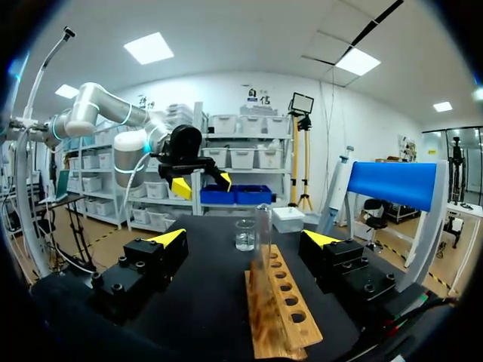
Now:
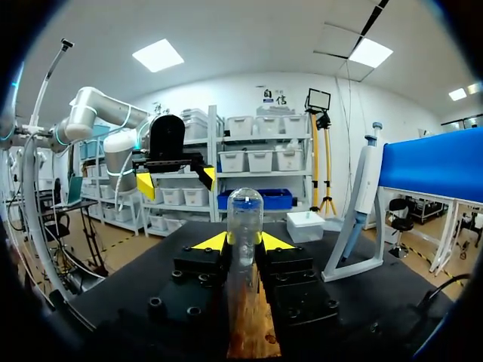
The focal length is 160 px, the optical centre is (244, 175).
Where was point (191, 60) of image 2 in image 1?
[180, 55]
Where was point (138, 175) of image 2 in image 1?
[174, 179]
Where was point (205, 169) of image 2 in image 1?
[222, 174]
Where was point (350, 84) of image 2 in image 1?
[334, 88]
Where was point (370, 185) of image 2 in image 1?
[341, 191]
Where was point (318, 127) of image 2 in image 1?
[299, 129]
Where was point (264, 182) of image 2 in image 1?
[245, 178]
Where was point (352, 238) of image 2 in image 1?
[326, 230]
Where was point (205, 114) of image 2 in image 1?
[191, 110]
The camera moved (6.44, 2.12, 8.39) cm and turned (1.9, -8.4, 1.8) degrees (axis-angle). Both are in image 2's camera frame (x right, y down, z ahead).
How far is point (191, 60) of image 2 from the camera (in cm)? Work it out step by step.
Same point in image 1: (180, 55)
Lens distortion: too large to triangulate
Estimated depth ≈ 183.6 cm
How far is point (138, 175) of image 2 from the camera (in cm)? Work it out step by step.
Same point in image 1: (174, 179)
Lens distortion: too large to triangulate
Estimated depth ≈ 18.2 cm
